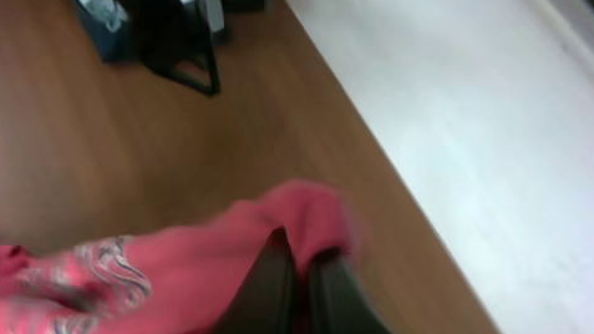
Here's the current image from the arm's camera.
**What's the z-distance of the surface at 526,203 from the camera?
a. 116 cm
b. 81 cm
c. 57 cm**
c

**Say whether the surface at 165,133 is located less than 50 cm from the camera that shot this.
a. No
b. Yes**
a

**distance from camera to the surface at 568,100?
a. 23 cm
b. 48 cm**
b

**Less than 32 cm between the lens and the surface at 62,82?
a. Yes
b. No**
b

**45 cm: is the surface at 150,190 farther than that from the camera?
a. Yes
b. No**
a

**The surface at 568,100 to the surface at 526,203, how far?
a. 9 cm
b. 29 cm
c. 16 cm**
c

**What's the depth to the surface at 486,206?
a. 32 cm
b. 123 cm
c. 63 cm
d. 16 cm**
c

